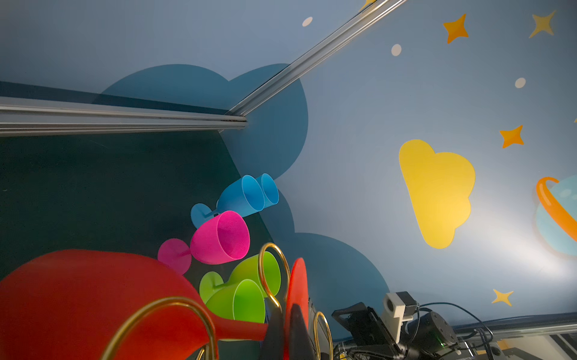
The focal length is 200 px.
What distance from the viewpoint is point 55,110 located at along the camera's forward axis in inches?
10.01

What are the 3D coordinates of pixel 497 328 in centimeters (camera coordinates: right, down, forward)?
(72.9, 40.6, 68.9)

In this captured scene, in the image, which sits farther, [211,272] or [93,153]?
[211,272]

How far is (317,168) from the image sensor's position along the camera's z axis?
716 millimetres

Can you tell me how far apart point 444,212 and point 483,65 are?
379mm

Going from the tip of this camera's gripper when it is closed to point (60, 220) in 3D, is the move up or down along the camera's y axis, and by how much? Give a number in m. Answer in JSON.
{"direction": "up", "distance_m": 0.026}

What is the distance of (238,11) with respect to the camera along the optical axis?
0.317 m

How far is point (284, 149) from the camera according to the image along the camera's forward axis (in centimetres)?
72.9

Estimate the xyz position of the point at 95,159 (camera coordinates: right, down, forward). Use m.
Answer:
(-0.325, -0.066, 0.349)

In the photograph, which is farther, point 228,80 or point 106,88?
point 228,80

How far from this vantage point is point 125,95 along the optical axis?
0.373m

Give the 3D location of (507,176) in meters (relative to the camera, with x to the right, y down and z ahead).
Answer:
(0.628, -0.065, 0.569)

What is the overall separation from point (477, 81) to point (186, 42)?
2.260 ft

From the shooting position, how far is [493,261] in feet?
2.123

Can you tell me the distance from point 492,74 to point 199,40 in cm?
69.0

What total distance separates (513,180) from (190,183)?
2.904 ft

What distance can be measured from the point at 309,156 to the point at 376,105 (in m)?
0.249

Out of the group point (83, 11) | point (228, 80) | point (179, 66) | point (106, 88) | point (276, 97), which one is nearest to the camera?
point (83, 11)

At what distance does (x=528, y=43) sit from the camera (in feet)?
1.579

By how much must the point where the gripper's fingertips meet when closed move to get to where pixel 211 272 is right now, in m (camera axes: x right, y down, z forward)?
(-0.173, 0.110, 0.392)

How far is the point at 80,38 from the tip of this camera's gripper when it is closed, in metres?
0.357

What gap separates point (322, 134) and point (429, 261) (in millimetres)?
555

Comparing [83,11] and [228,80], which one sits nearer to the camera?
[83,11]

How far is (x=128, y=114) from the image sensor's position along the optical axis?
1.119 feet

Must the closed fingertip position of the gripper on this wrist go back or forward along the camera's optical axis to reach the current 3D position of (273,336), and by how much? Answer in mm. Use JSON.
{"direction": "back", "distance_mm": 22}

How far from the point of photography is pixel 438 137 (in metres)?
0.586

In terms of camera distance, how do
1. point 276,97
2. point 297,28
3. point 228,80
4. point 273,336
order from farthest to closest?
point 276,97, point 228,80, point 297,28, point 273,336
